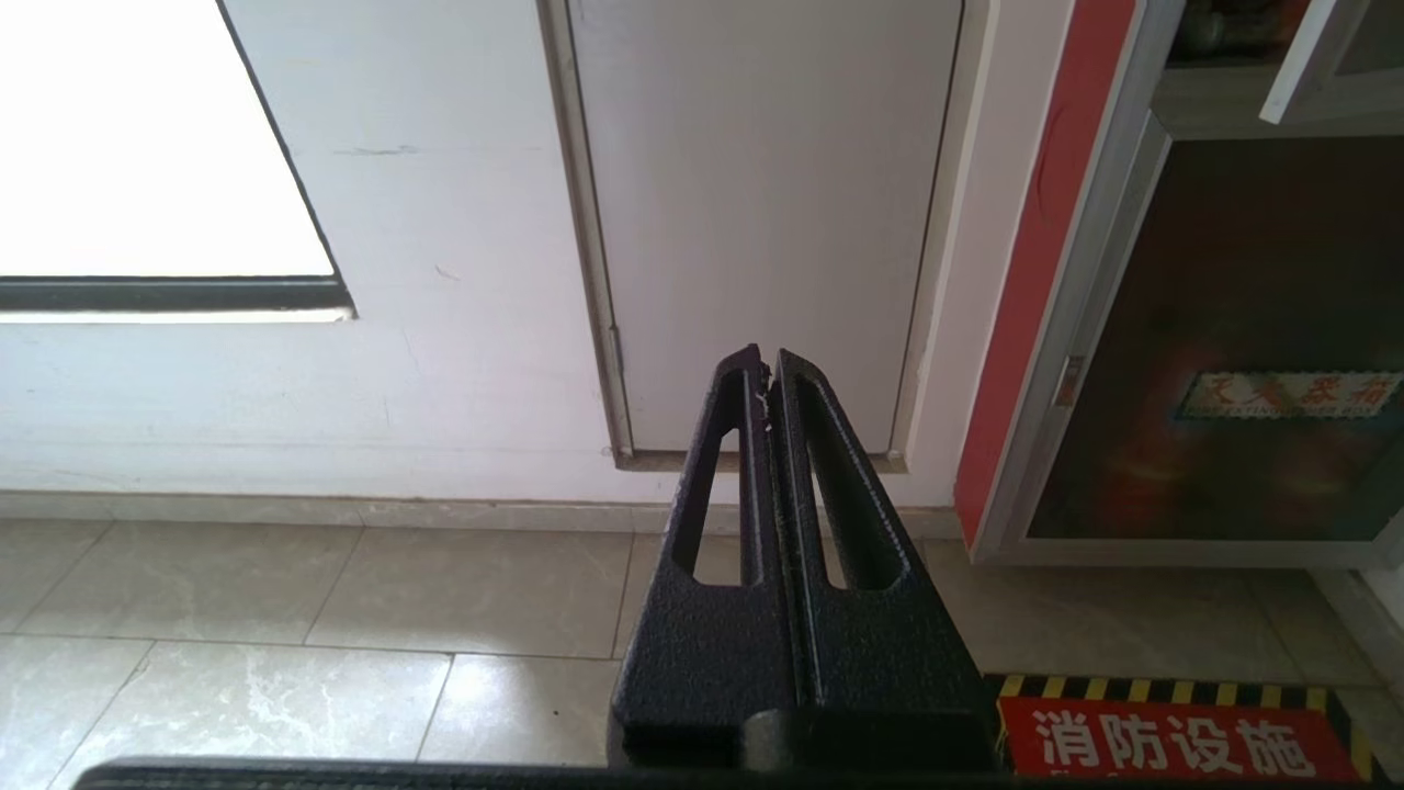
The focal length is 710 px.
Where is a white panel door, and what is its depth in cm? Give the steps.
Location: (757, 221)
Endpoints: (581, 235), (924, 235)
Apparent span = 924 - 581 = 343 px
Actual span ≈ 52.8 cm
Depth = focal length × actual span / apparent span = 710 × 52.8 / 343 = 109.3 cm
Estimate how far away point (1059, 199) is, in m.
0.89
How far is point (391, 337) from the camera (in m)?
1.25
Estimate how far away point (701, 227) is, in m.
1.10
